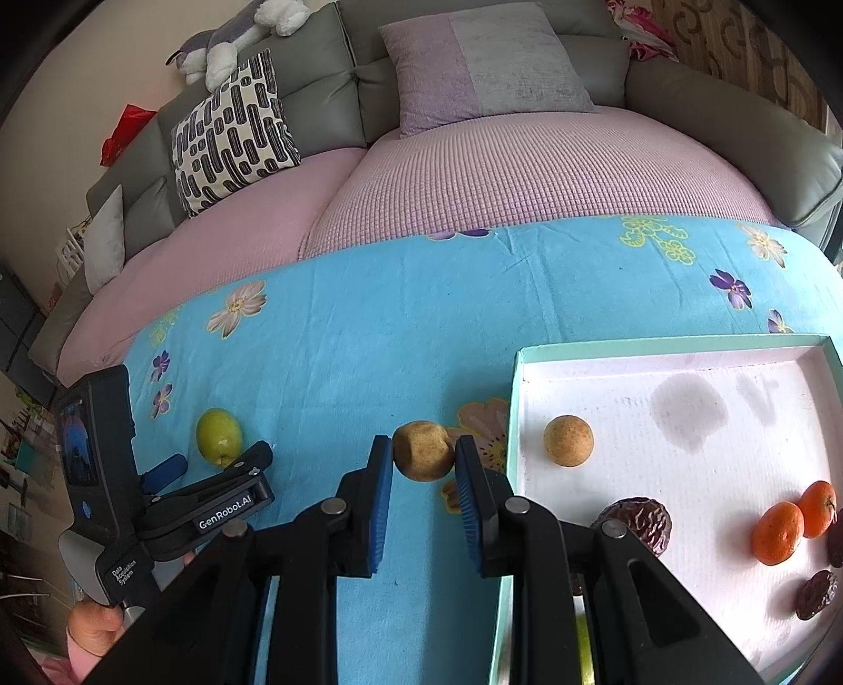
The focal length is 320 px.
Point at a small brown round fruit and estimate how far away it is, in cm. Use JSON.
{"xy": [422, 452], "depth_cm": 11.0}
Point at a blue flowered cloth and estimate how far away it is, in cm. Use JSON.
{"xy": [326, 353], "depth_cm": 24.6}
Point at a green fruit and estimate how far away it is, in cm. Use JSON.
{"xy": [217, 429], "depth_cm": 20.7}
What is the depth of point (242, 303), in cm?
32.0
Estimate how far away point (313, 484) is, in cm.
18.8
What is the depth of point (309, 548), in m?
0.06
